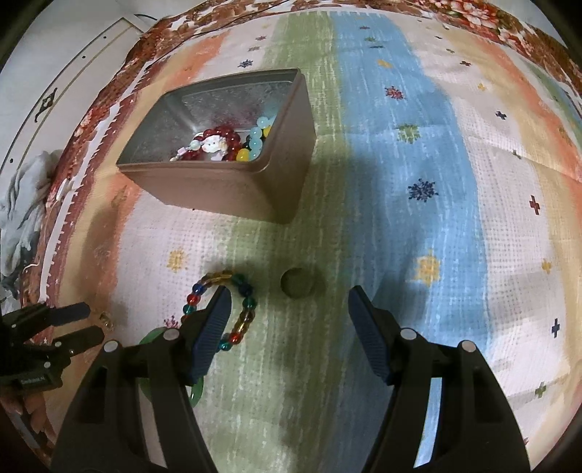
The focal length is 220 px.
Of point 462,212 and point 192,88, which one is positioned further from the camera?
point 192,88

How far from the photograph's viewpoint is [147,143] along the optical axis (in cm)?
16.3

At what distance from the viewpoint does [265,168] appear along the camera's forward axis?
106mm

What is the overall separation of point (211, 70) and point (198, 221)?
0.917 ft

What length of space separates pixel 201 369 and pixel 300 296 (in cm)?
8.6

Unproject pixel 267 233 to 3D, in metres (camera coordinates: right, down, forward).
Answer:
(-0.017, -0.001, 0.163)

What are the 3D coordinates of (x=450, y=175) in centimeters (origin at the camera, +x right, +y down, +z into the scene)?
(12.4, -4.7, 13.8)

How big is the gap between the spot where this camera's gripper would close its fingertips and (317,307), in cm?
2.1

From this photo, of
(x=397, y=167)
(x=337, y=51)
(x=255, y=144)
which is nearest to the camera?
(x=397, y=167)

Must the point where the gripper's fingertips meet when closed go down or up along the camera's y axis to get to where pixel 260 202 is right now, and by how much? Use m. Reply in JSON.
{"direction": "up", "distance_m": 0.057}

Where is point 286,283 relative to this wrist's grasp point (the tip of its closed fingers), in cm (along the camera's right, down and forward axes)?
(-0.4, -0.4, 1.9)

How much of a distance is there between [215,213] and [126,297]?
0.421 feet

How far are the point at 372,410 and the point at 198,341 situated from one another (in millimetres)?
116

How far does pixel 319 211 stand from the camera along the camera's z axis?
16.0cm

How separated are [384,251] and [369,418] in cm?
11.3

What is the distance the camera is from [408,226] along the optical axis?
13.8 centimetres

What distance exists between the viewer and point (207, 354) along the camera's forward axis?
7.5 cm

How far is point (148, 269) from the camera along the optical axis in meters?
0.175

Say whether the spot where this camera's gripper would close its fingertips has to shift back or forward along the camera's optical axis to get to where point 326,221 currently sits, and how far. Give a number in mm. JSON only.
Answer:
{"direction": "forward", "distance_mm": 27}

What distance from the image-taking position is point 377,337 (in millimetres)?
75

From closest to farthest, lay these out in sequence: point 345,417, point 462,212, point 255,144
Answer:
point 345,417, point 462,212, point 255,144

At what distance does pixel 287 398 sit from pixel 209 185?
149mm

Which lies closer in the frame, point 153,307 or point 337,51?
point 153,307

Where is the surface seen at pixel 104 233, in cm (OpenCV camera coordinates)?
(-23.3, -0.3, 20.8)

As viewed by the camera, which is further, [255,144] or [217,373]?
[255,144]

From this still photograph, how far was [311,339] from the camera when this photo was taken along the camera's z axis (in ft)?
0.437

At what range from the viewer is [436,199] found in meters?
0.136
